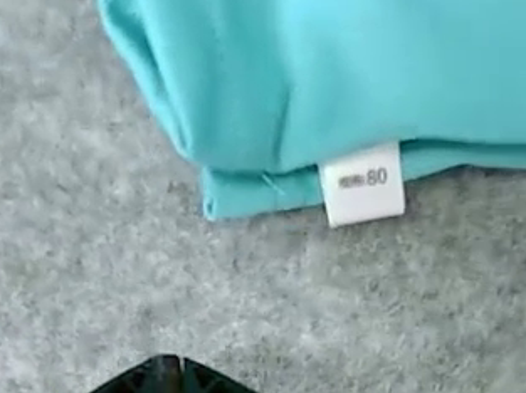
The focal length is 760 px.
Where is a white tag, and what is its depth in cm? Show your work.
Position in the image: (363, 187)
Endpoints: (323, 192), (402, 177)
Size in the image = √((402 - 323)² + (192 - 177)²) = 80 px
Actual size ≈ 1.5 cm
Distance = focal length × actual size / size in the image = 760 × 1.5 / 80 = 14.2 cm
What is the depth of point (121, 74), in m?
0.144
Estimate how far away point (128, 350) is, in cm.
16.8
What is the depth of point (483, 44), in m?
0.129
